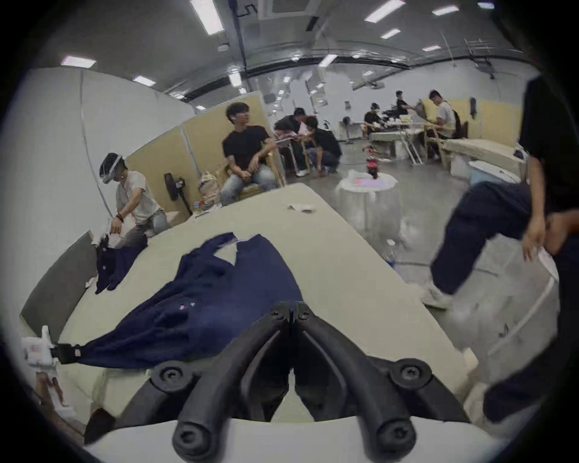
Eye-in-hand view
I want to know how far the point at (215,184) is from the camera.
Approx. 182.7 centimetres
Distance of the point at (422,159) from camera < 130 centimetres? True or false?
False
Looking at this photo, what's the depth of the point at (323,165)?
Approx. 270.6 centimetres
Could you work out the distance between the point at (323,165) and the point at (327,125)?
Approx. 519.5 centimetres
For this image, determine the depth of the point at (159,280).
Approx. 52.0 centimetres
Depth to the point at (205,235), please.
Approx. 74.7 centimetres
